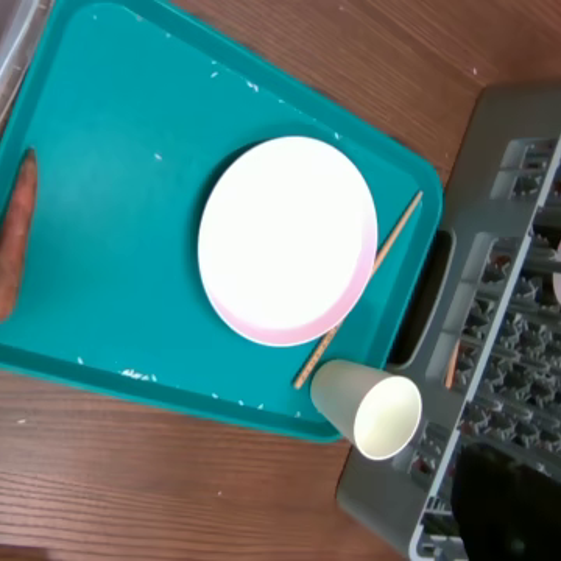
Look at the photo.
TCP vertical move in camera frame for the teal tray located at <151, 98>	up
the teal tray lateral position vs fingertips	left 0.05 meters
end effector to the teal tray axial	0.35 meters
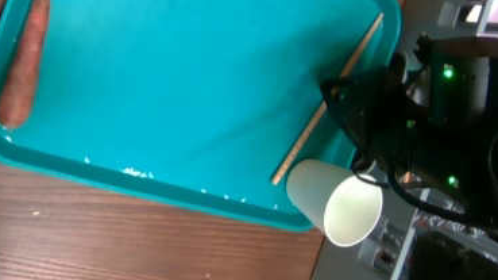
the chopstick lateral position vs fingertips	right 0.10 meters
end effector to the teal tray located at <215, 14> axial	0.36 meters
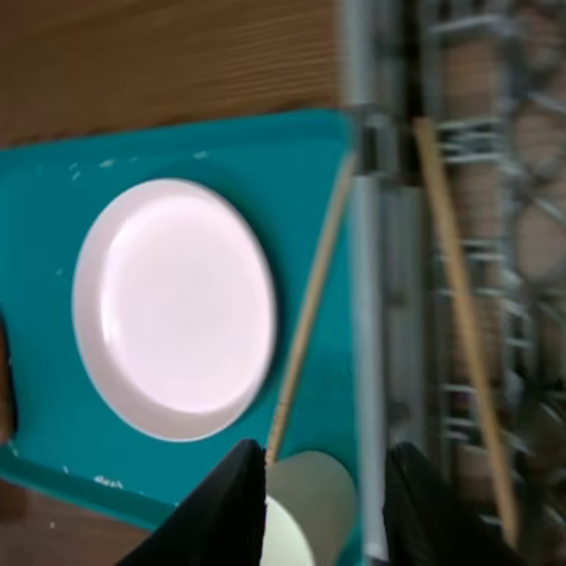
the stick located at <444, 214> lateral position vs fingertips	right 0.06 meters
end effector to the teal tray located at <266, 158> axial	0.27 meters
